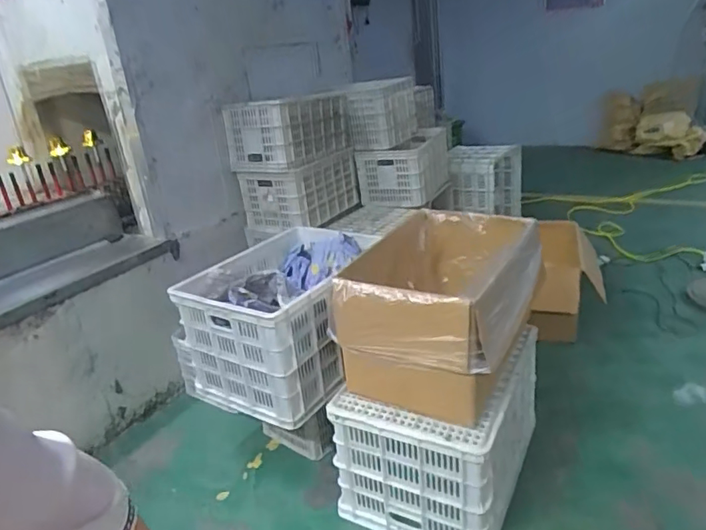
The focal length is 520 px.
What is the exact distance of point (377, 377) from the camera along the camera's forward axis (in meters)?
1.412

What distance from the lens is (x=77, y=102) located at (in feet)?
7.565

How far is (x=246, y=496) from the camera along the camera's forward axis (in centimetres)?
171.1

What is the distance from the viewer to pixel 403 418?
140.2 centimetres

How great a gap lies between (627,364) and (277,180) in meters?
1.682

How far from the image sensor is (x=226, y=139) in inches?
92.64

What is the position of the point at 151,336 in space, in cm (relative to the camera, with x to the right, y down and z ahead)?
(-82.5, 29.3, 213.1)

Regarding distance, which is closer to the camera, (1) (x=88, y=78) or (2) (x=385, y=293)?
(2) (x=385, y=293)

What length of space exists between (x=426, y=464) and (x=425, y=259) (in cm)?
73.9

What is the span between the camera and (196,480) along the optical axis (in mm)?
1777

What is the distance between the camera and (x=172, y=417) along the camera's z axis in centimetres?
210.5

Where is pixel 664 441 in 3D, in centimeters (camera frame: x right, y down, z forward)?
(107.1, 60.8, 179.0)

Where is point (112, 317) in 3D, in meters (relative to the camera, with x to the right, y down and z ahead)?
(-0.923, 0.200, 1.996)

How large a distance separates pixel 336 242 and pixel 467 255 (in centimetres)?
52.5

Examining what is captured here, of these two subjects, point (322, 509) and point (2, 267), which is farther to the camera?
point (2, 267)

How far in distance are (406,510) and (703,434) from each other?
3.810 feet

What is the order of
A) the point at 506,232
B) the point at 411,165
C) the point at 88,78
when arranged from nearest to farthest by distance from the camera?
the point at 506,232, the point at 88,78, the point at 411,165

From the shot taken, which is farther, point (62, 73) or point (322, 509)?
point (62, 73)

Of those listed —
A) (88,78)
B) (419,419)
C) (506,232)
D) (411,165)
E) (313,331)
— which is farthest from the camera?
(411,165)

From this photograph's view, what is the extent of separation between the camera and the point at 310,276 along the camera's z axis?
2070mm

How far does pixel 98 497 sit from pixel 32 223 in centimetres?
203.1

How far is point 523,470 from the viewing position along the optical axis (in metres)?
1.626

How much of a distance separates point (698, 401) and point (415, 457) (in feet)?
4.231
